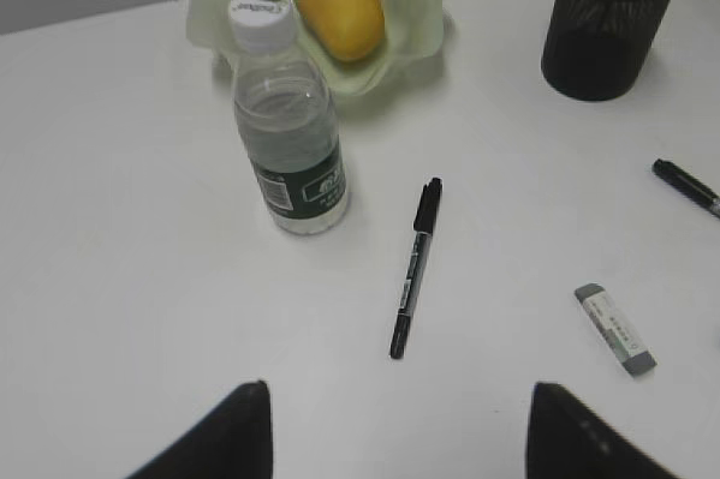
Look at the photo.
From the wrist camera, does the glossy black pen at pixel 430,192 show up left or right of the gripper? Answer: From what I can see, right.
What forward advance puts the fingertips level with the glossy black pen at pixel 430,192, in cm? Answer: Around 31.5 centimetres to go.
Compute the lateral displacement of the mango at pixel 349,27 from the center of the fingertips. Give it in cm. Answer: It comes to 3.4 centimetres left.
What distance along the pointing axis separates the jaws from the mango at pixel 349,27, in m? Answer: The mango at pixel 349,27: 0.410 metres.
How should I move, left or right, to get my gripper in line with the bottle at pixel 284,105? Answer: left
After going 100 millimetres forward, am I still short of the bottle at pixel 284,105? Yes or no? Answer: Yes.
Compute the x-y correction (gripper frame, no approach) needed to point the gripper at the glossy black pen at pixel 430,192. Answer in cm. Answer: Move 2.9 centimetres right and 2.9 centimetres down.
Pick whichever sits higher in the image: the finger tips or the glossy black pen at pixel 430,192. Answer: The glossy black pen at pixel 430,192 is higher in the image.
